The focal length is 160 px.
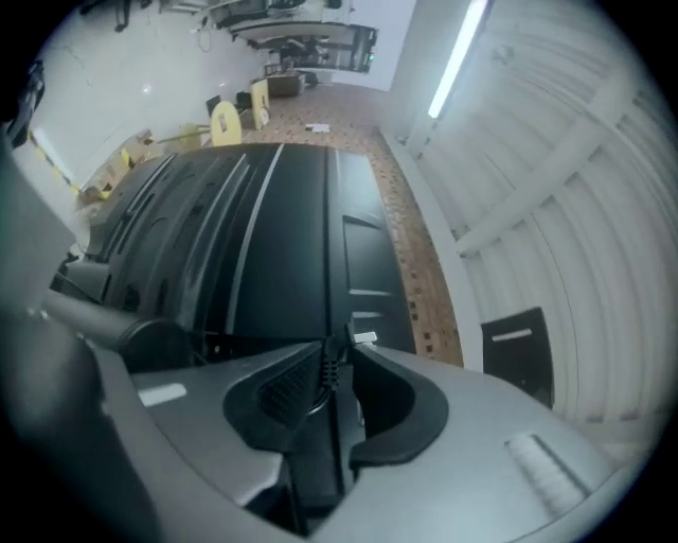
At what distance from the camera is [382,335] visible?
17.9 cm

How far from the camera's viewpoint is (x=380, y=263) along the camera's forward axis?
23.4cm

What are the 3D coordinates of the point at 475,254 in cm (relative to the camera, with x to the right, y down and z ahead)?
(110.4, -10.4, 107.3)

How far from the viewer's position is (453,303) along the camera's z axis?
0.93 meters

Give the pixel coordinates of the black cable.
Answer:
[332,373]

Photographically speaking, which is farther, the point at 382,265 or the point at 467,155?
the point at 467,155

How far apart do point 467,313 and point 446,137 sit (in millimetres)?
1667

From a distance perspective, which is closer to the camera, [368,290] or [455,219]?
[368,290]

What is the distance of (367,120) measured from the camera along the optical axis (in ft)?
6.45

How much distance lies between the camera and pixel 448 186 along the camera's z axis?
4.206 ft

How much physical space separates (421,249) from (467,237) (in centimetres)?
40.1

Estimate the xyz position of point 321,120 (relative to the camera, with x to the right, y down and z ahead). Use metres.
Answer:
(-0.250, -2.052, 1.776)

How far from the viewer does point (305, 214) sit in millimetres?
235

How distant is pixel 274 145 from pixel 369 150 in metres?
1.65

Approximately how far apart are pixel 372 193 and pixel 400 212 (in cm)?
99.0

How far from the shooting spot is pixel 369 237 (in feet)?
0.83

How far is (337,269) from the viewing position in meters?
0.20

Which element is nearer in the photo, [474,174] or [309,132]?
[474,174]
